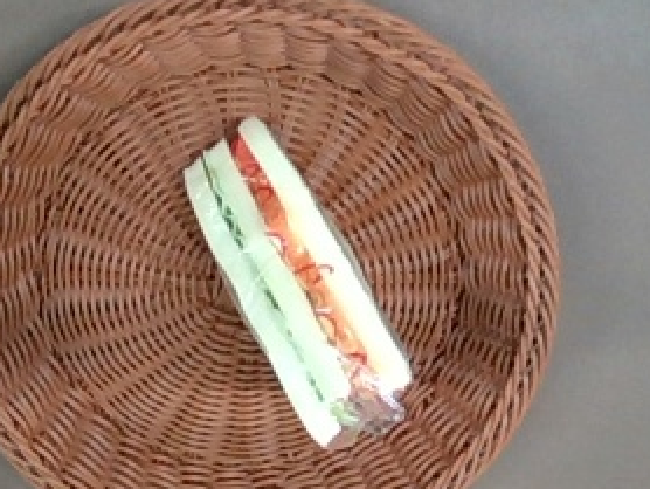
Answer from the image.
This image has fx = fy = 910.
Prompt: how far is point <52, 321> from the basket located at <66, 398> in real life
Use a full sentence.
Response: The real-world distance between the basket located at <66, 398> and point <52, 321> is approximately 4.2 centimetres.

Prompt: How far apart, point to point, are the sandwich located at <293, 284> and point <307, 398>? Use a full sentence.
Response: The direct distance between the sandwich located at <293, 284> and point <307, 398> works out to 4.9 centimetres.

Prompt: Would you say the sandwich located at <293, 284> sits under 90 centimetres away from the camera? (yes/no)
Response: Yes

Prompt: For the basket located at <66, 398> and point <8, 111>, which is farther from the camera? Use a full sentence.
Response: Between the basket located at <66, 398> and point <8, 111>, the object deeper in the scene is the basket located at <66, 398>.

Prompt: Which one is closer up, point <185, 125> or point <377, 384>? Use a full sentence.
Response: Comparing point <185, 125> with point <377, 384>, the nearer to the camera is point <377, 384>.

